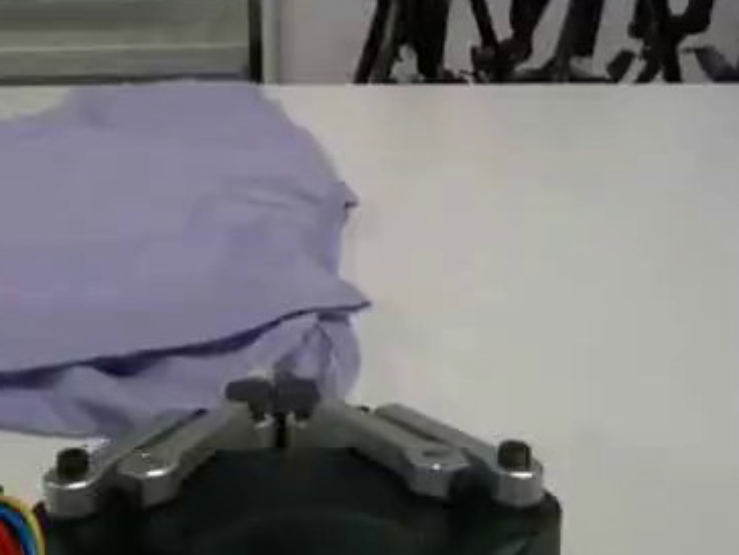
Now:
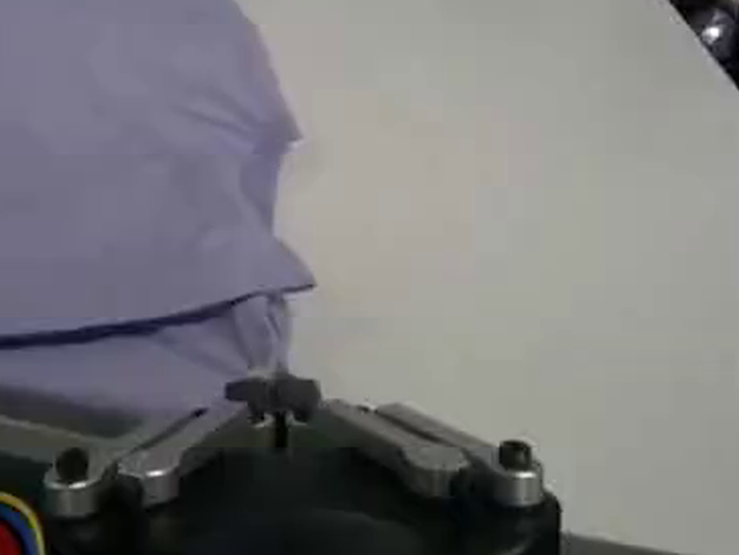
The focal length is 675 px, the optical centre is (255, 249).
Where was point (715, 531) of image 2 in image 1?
out of view
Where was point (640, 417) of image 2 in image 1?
out of view
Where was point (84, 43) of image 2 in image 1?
[71, 330]
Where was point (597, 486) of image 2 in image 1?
out of view
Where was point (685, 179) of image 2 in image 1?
out of view
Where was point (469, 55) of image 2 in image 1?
[597, 229]
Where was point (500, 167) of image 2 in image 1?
[730, 402]
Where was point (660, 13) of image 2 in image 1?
out of view
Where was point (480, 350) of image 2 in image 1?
out of view
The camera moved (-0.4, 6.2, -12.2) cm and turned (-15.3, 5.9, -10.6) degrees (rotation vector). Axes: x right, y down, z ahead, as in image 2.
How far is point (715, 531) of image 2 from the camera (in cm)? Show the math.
In image 1: out of view, so can't triangulate
Estimated depth ≈ 24.9 cm
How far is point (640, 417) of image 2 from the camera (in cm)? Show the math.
In image 1: out of view, so can't triangulate
Estimated depth ≈ 27.9 cm
